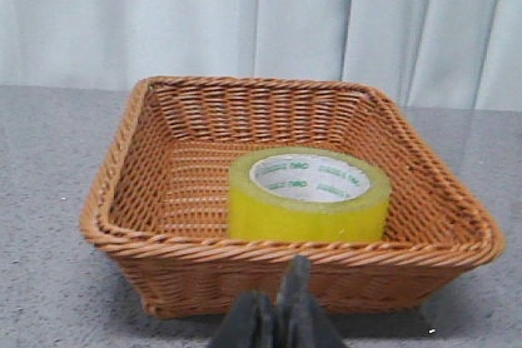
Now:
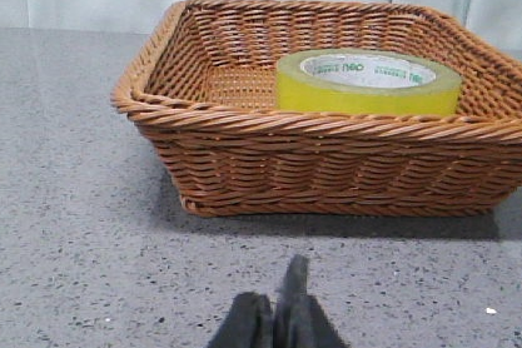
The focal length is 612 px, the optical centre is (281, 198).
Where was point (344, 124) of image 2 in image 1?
[284, 254]
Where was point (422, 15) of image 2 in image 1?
[367, 94]
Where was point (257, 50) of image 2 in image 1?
[216, 123]
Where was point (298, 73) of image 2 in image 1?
[248, 184]
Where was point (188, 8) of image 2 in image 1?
[151, 85]
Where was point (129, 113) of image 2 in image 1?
[96, 244]
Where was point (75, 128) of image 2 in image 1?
[45, 214]
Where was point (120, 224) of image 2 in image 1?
[88, 329]
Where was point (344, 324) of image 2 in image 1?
out of view
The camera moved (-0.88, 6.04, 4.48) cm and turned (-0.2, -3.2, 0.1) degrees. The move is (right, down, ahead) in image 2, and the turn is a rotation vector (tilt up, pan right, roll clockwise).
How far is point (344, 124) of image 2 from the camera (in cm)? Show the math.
In image 1: (284, 254)
Lens distortion: small
Corrected for the turn = (284, 254) rotated by (0.2, 3.2, -0.1) degrees = (318, 252)
Disparity in y = 252 - 124 = 128 px
Pixels from centre = 252 - 198 = 54 px
Depth = (focal length * move down - pixels from centre * move ahead) / disparity = (612 * 6.04 - 54 * 4.48) / 128 = (3696.48 - 241.92) / 128 = 3454.56 / 128 = 27.0 cm
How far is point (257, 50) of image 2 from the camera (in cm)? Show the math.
In image 1: (216, 123)
Lens distortion: small
Corrected for the turn = (216, 123) rotated by (0.2, 3.2, -0.1) degrees = (250, 121)
Disparity in y = 121 - 50 = 71 px
Pixels from centre = 121 - 198 = -77 px
Depth = (focal length * move down - pixels from centre * move ahead) / disparity = (612 * 6.04 - (-77) * 4.48) / 71 = (3696.48 - (-344.96)) / 71 = 4041.44 / 71 = 56.9 cm
